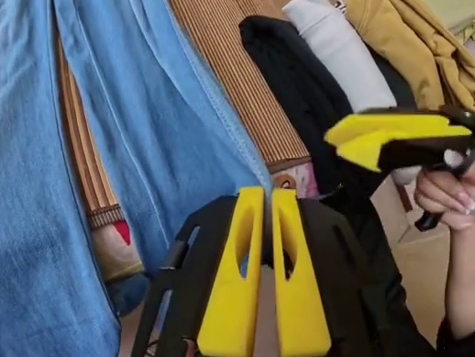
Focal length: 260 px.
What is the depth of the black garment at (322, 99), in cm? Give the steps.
True span ≈ 10.1 cm
Edges: (288, 117), (341, 89)
Span in pixels = √((341 − 288)² + (117 − 89)²) = 60 px
Distance = focal length × true span ÷ span in pixels = 260 × 10.1 ÷ 60 = 43.8 cm
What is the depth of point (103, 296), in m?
0.164
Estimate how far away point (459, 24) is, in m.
1.388
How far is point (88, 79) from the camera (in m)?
0.200
